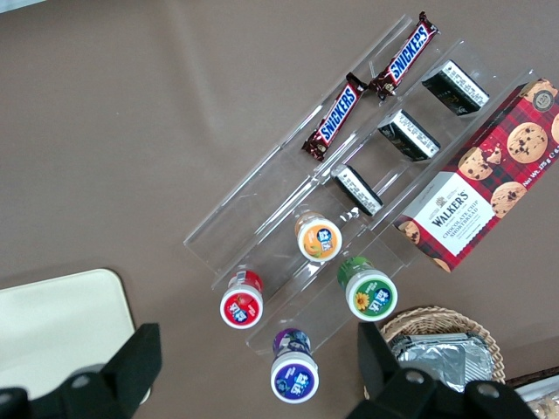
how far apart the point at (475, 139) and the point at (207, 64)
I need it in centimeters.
Looks like 39.8 centimeters.

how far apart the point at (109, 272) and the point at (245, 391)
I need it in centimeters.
Looks like 30.6 centimeters.

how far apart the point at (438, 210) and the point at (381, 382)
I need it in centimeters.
Looks like 32.5 centimeters.

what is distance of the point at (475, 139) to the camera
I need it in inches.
Approximately 16.5 inches.

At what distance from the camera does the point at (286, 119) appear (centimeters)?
Approximately 55.8 centimeters.

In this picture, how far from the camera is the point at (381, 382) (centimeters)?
The point at (381, 382) sits about 10.8 centimeters away.

